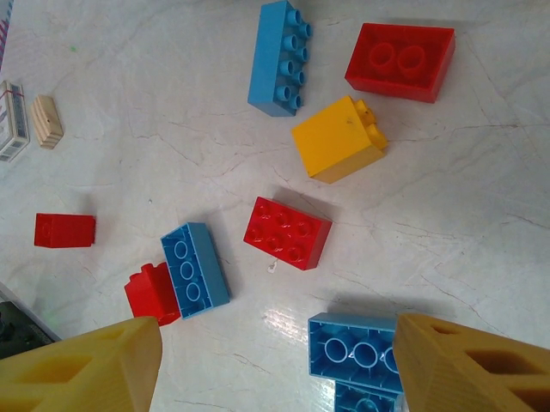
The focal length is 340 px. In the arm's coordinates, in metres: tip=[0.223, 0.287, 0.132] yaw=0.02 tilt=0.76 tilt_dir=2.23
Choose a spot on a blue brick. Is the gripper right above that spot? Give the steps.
Blue brick: at (361, 352)
Where the gripper would land: (378, 289)
Gap right in the image ≈ -0.007 m
Gap up in the image ≈ -0.031 m
Image right, in the arm's axes = (cos(yaw), sin(yaw)) = (cos(0.02), sin(0.02)) = (1.000, 0.020)
Image up, in the arm's axes = (-sin(yaw), cos(yaw)) = (-0.020, 1.000)
Move = gap right · image right + gap up · image up = -0.007 · (1.000, 0.020) + (-0.031) · (-0.020, 1.000) = (-0.006, -0.031) m
Goal = tip + move = (0.223, 0.287) + (-0.006, -0.031) = (0.217, 0.256) m
Length of the move = √((-0.006)² + (-0.031)²) = 0.032 m
Lined up (within 0.02 m)? 0.032 ≥ 0.02, so no
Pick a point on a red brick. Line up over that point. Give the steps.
Red brick: at (287, 232)
Where the gripper would land: (378, 289)
Gap right in the image ≈ -0.048 m
Gap up in the image ≈ 0.035 m
Image right, in the arm's axes = (cos(yaw), sin(yaw)) = (cos(0.02), sin(0.02)) = (1.000, 0.020)
Image up, in the arm's axes = (-sin(yaw), cos(yaw)) = (-0.020, 1.000)
Move = gap right · image right + gap up · image up = -0.048 · (1.000, 0.020) + 0.035 · (-0.020, 1.000) = (-0.049, 0.034) m
Goal = tip + move = (0.223, 0.287) + (-0.049, 0.034) = (0.174, 0.321) m
Length of the move = √((-0.049)² + 0.034²) = 0.060 m
Already lined up (within 0.02 m)? 0.060 ≥ 0.02, so no
